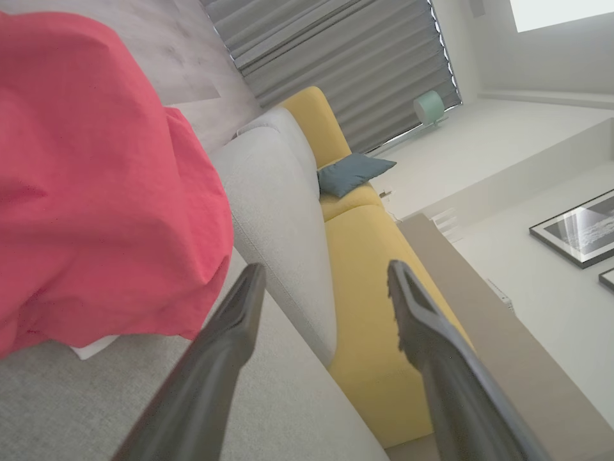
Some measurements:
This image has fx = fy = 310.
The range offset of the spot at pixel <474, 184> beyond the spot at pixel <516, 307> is 22.2 in.
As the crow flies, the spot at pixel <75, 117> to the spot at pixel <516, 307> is 65.6 in.
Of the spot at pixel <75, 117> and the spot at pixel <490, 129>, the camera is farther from the spot at pixel <490, 129>.
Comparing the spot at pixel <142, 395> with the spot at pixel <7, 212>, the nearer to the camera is the spot at pixel <7, 212>.
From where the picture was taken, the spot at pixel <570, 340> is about 43.9 in away.
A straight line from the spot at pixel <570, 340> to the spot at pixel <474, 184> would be 42.7 in long.
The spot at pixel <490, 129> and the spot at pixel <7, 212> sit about 119.3 in from each other.
